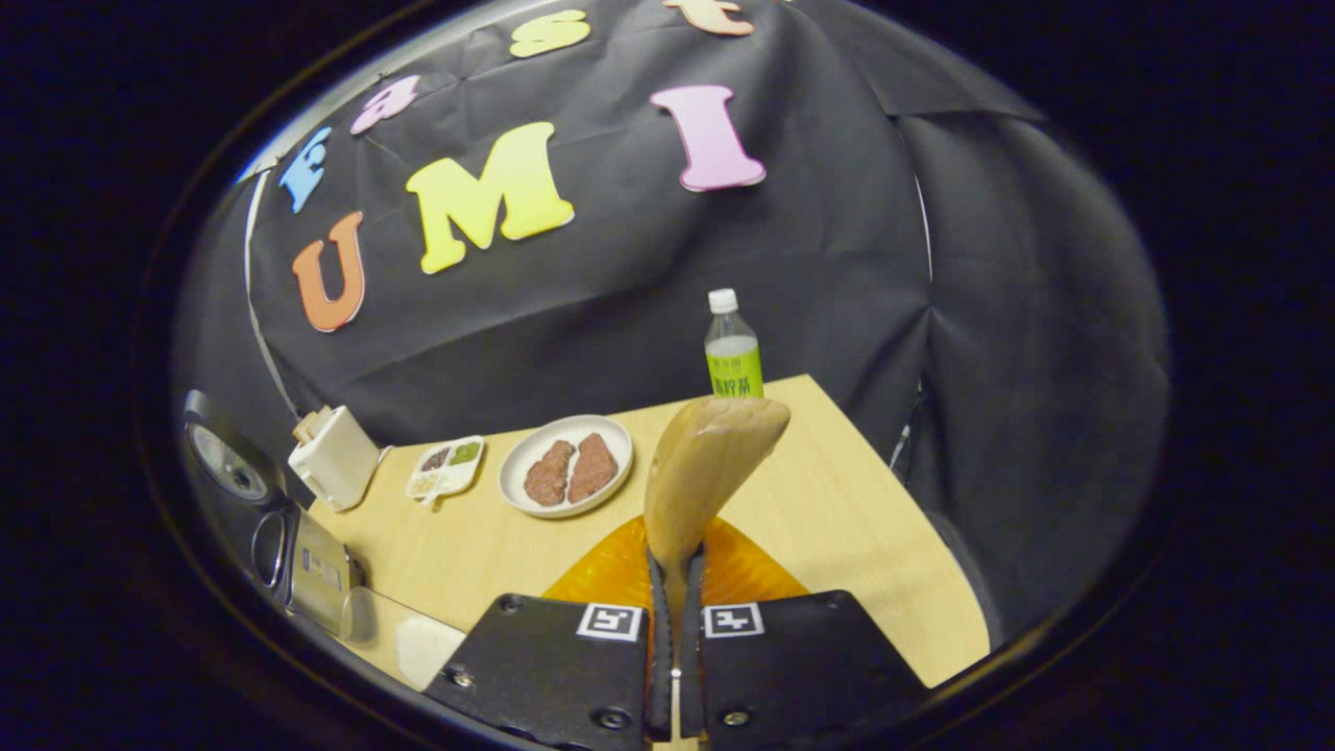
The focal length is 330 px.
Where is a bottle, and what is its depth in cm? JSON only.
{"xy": [730, 340], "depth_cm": 35.0}
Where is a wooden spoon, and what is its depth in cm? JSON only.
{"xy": [721, 436], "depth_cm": 8.2}
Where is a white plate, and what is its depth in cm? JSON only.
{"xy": [572, 429], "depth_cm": 50.4}
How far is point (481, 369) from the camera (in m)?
0.63
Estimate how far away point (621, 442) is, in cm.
44.8
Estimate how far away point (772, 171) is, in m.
0.48
